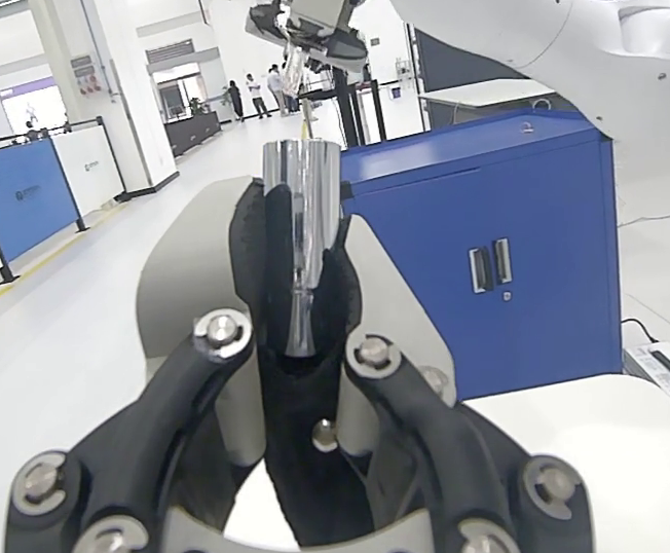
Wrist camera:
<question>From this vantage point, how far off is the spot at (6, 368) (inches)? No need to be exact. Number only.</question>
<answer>95</answer>
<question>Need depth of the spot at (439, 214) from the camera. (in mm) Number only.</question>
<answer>1118</answer>
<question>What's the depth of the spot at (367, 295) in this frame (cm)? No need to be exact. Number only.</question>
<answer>10</answer>
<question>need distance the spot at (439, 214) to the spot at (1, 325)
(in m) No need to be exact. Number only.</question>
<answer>3.06</answer>
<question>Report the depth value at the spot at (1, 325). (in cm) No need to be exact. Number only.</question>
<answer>300</answer>
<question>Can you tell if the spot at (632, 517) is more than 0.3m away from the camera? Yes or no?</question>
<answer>Yes</answer>
